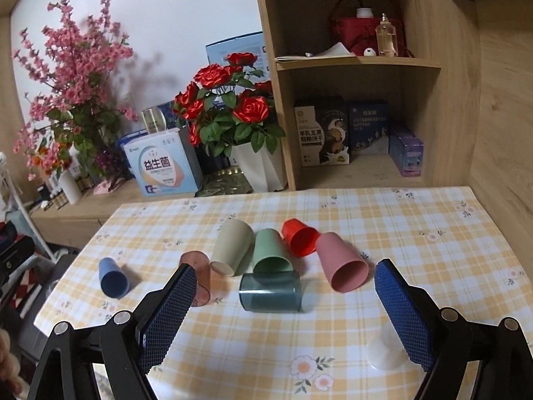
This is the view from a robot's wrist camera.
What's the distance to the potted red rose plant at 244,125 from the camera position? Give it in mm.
576 millimetres
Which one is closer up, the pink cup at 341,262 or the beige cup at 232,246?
the pink cup
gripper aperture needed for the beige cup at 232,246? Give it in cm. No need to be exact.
6 centimetres
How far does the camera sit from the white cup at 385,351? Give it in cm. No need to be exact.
29 centimetres
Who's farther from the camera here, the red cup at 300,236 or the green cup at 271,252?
the red cup
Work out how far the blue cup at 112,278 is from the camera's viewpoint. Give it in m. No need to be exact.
0.46 metres
